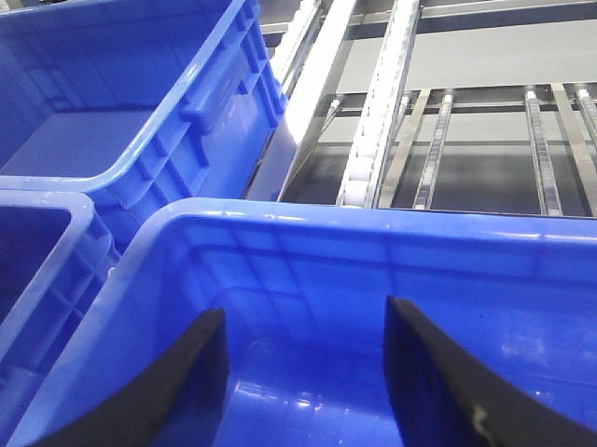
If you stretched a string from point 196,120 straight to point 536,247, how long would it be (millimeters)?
278
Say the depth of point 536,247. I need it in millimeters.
205
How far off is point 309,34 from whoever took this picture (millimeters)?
730
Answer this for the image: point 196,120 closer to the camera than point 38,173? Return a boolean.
true
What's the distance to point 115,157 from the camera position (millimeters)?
611
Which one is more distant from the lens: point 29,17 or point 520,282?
point 29,17
